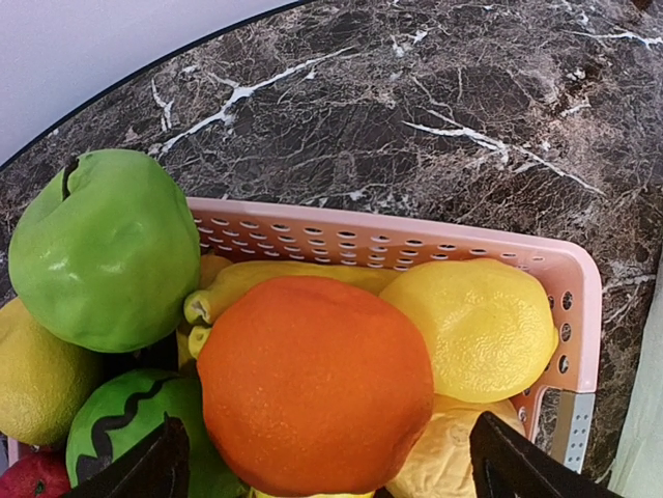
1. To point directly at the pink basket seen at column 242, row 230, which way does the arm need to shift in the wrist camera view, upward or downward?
Move up in the image.
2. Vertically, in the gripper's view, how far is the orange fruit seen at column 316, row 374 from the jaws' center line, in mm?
Nudge it 28 millimeters up.
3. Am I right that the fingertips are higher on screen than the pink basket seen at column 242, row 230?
No.
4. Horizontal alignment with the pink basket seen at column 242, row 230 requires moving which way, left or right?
The answer is left.
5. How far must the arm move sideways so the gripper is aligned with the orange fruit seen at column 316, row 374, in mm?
For the orange fruit seen at column 316, row 374: 4 millimeters to the left.
